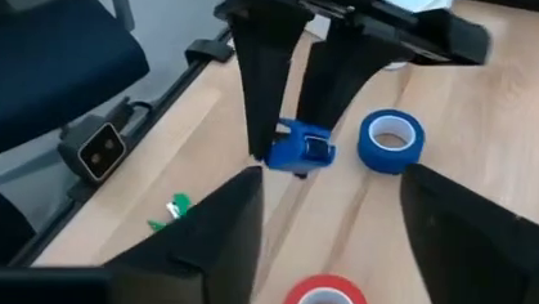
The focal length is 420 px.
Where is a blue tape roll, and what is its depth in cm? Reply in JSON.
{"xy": [385, 159], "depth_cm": 37.4}
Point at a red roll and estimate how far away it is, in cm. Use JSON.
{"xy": [331, 289], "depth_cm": 29.2}
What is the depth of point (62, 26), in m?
1.114
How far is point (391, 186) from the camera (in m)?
0.376
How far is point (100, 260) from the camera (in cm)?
34.1
